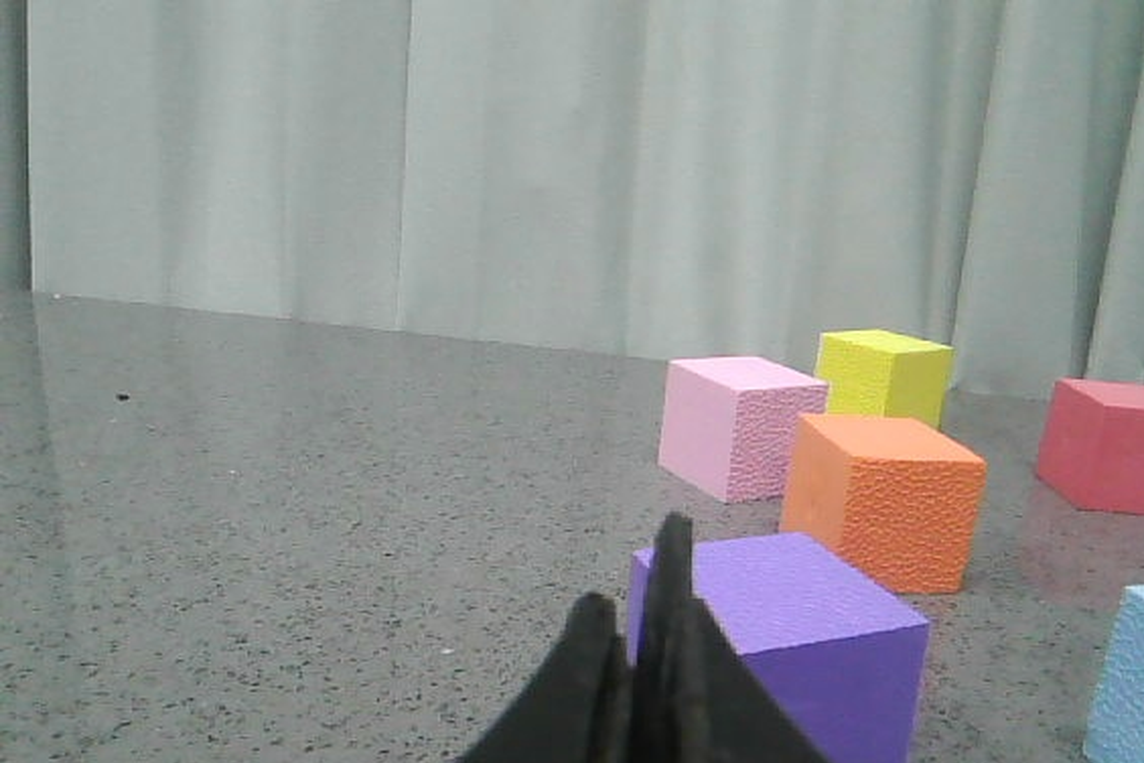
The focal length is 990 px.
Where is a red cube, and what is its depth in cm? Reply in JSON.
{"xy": [1124, 445], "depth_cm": 53.5}
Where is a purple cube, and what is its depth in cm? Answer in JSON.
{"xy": [832, 644], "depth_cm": 24.5}
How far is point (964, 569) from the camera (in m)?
0.45
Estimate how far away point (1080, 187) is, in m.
0.75
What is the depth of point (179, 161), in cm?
76.6
